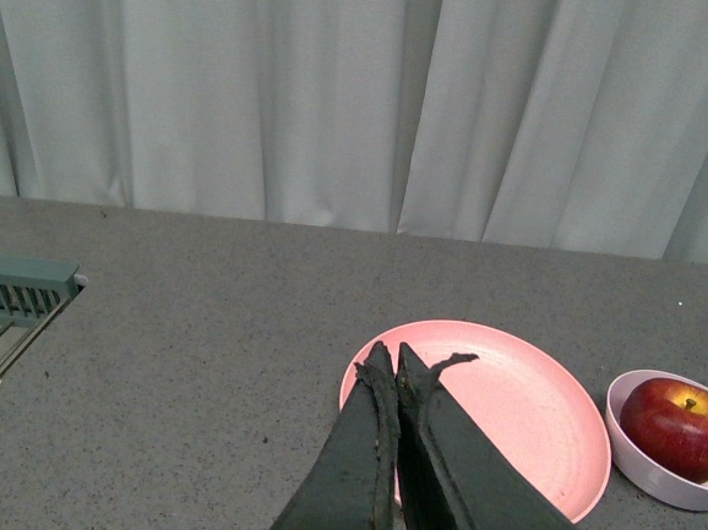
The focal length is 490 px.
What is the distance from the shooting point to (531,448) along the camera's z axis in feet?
1.39

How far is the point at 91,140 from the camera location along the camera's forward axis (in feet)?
2.29

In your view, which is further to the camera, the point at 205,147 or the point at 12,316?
the point at 205,147

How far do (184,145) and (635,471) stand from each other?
25.48 inches

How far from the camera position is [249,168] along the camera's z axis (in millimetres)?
700

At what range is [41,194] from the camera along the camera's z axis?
0.76 meters

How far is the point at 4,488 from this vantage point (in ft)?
1.18

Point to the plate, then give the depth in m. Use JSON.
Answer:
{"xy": [523, 422], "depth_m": 0.446}

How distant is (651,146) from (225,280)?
575 millimetres

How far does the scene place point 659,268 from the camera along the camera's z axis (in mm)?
726

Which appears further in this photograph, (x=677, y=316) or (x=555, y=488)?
(x=677, y=316)

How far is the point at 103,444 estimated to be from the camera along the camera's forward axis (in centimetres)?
39.8

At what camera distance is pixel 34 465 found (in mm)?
377

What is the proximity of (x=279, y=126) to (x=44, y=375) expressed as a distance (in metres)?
0.41

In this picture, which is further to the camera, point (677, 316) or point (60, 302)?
point (677, 316)

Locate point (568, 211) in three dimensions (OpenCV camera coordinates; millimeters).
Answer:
(309, -77, 711)

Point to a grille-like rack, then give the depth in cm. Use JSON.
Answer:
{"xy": [3, 291], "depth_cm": 58.9}

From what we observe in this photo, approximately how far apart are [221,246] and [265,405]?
0.30 metres

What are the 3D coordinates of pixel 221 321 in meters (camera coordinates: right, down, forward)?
(-0.149, 0.063, 0.543)
